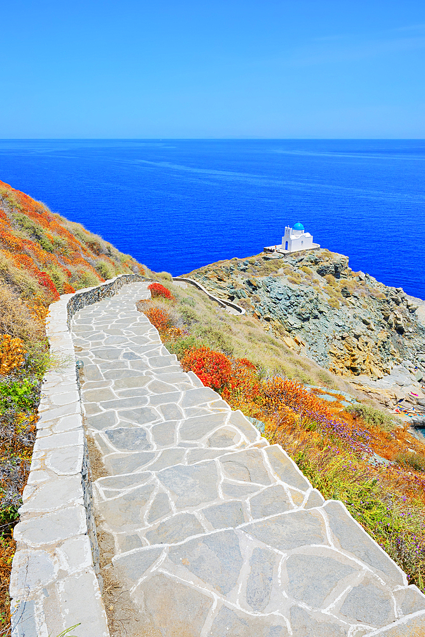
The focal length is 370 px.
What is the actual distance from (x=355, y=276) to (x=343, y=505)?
38.7 metres

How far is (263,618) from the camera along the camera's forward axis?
106 inches

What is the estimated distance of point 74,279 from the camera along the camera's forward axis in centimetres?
1380

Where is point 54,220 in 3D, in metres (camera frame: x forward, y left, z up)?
(19.92, 8.52, 5.30)

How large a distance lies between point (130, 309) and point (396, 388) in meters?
21.4

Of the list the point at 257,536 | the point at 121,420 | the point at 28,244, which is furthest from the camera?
the point at 28,244

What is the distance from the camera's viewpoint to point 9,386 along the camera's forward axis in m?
4.77

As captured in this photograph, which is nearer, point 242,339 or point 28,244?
point 28,244

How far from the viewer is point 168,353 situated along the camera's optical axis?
8.14 meters

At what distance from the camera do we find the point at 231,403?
276 inches

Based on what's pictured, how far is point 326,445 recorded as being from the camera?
243 inches

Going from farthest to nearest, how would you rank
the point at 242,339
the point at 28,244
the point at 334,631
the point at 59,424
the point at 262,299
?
1. the point at 262,299
2. the point at 242,339
3. the point at 28,244
4. the point at 59,424
5. the point at 334,631

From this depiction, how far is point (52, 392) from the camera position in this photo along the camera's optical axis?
5039 millimetres

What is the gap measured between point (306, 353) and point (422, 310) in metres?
24.2

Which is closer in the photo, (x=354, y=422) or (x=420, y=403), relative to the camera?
(x=354, y=422)

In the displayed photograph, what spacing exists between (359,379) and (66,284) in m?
21.6

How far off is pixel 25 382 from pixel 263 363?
8.15m

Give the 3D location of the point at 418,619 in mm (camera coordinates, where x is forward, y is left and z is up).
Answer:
(2715, -1512, -2208)

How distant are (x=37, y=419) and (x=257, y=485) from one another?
2.75 m

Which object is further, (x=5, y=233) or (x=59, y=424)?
(x=5, y=233)

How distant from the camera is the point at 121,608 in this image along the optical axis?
2734 mm

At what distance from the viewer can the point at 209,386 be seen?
7230 mm

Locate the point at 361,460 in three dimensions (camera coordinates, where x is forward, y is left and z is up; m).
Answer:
(6.06, -2.44, -2.33)
